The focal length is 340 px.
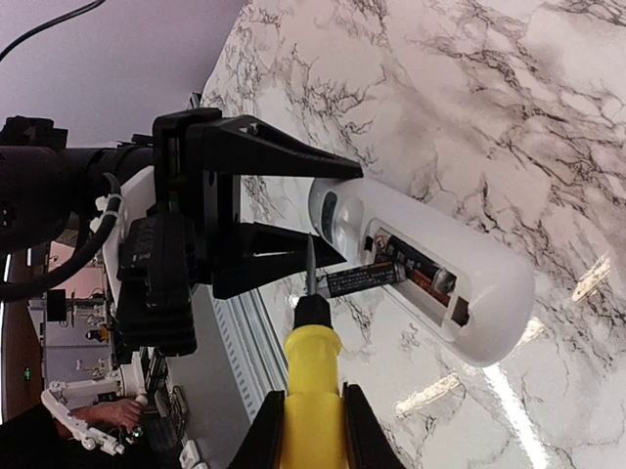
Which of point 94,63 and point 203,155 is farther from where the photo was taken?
point 94,63

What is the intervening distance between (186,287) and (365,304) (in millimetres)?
177

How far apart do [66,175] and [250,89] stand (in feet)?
1.045

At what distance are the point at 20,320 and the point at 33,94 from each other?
3.970 meters

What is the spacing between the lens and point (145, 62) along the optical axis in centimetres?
55.7

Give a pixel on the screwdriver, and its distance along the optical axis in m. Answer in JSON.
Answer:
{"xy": [313, 376], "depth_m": 0.089}

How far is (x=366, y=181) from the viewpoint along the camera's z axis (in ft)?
0.541

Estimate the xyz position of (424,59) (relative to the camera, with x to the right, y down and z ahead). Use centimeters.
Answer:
(8.4, -12.2, 20.6)

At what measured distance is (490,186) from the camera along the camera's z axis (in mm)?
171

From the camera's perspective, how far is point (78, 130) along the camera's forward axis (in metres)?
0.619

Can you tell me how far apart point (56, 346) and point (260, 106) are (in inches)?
138.58

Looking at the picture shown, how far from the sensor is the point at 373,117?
247 millimetres

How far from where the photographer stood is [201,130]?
14.4 centimetres

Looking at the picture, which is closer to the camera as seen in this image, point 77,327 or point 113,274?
point 113,274

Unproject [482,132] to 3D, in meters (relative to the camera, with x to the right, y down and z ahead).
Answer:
(0.105, -0.059, 0.175)

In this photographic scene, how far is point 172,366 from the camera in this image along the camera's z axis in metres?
0.689

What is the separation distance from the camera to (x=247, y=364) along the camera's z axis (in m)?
0.387

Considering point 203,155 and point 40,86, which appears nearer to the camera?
point 203,155
